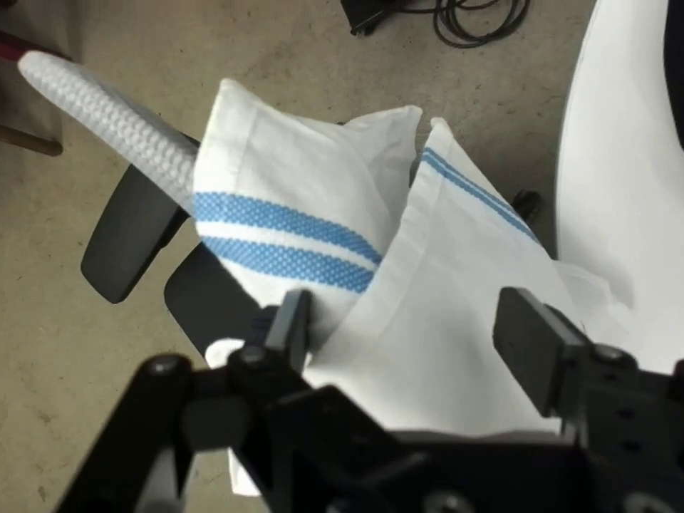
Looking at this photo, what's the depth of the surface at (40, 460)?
Its depth is about 158.4cm.
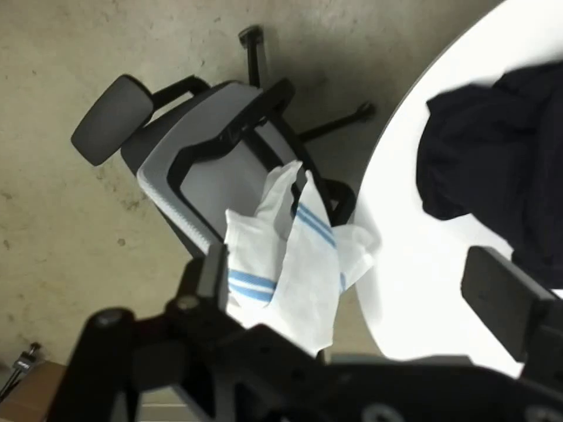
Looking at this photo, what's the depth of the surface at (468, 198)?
Its depth is about 58.8cm.
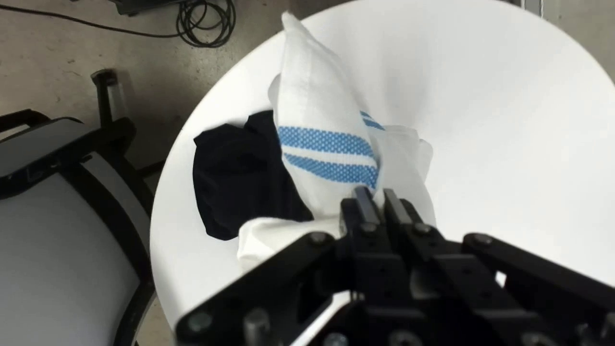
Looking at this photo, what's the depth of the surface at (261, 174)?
Its depth is about 51.6cm.
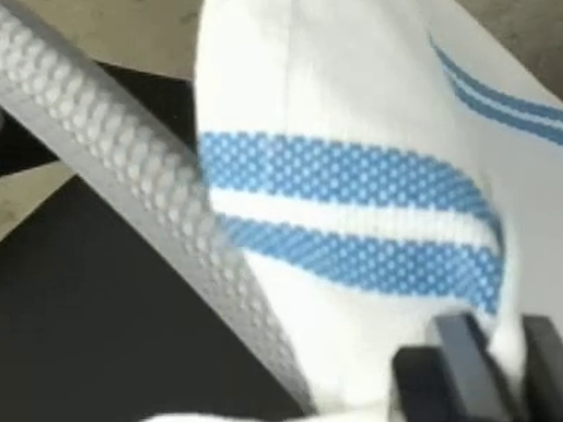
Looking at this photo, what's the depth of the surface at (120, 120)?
Its depth is about 21.3cm.
